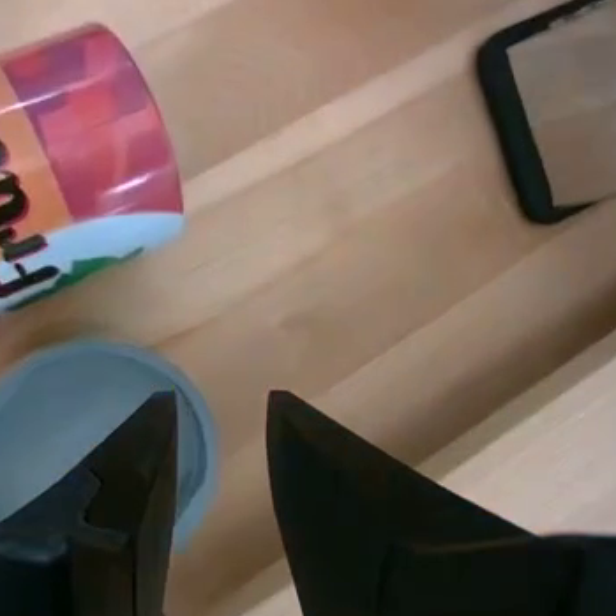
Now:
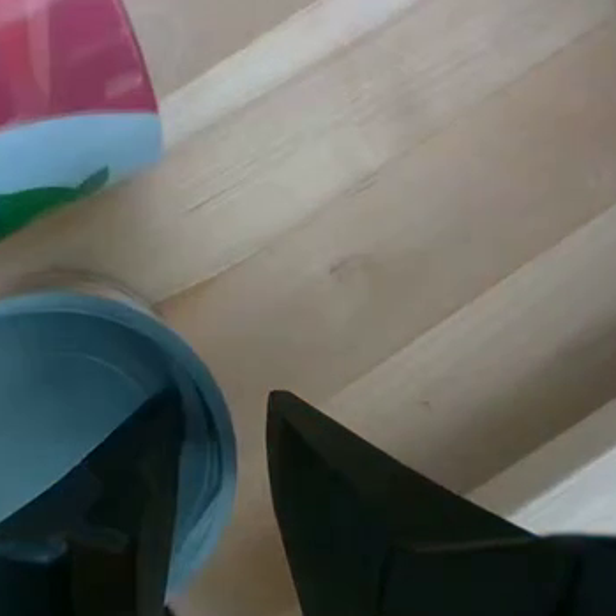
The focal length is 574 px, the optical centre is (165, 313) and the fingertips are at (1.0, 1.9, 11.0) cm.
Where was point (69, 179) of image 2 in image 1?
[119, 252]
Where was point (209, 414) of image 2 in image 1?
[199, 425]
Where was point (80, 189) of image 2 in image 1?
[122, 259]
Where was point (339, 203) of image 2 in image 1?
[290, 275]
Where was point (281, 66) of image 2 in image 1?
[248, 177]
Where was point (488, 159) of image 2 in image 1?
[394, 249]
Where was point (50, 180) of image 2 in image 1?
[108, 253]
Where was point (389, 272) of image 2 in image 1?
[326, 326]
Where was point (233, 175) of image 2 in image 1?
[214, 252]
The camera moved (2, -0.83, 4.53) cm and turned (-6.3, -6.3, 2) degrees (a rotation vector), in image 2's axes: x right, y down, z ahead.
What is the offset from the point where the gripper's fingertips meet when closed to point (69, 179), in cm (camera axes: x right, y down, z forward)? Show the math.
Same point in image 1: (119, 252)
Lens distortion: small
With the camera's turn undone = (119, 252) rotated by (6.3, 6.3, -2) degrees = (179, 188)
Parallax in x = 179 - 69 = 110 px
Pixels from centre = 179 - 165 = 14 px
Depth = (focal length · move right - pixels from centre · move ahead) / parallax = (574 · 2 - 14 · 4.53) / 110 = (1148 - 63.42) / 110 = 1084.58 / 110 = 9.9 cm
Right of the camera = (x - centre x) · depth / focal length = (69 - 165) · 9.9 / 574 = -1.7 cm
Down from the camera = (y - centre y) · depth / focal length = (179 - 313) · 9.9 / 574 = -2.3 cm
Offset = (right, down, depth) - fingertips = (-1.7, -2.3, 9.9) - (1.0, 1.9, 11.0) = (-2.7, -4.2, -1.1) cm
Would the fingertips close on that exact spot? no
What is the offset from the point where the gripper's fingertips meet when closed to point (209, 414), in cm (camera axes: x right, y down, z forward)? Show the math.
Same point in image 1: (199, 425)
Lens distortion: small
With the camera's turn undone = (199, 425) rotated by (6.3, 6.3, -2) degrees = (265, 359)
Parallax in x = 265 - 209 = 56 px
Pixels from centre = 265 - 165 = 100 px
Depth = (focal length · move right - pixels from centre · move ahead) / parallax = (574 · 2 - 100 · 4.53) / 56 = (1148 - 453) / 56 = 695 / 56 = 12.4 cm
Right of the camera = (x - centre x) · depth / focal length = (209 - 165) · 12.4 / 574 = 1.0 cm
Down from the camera = (y - centre y) · depth / focal length = (414 - 313) · 12.4 / 574 = 2.2 cm
Offset = (right, down, depth) - fingertips = (1.0, 2.2, 12.4) - (1.0, 1.9, 11.0) = (0.0, 0.3, 1.4) cm
Would the fingertips close on that exact spot? maybe
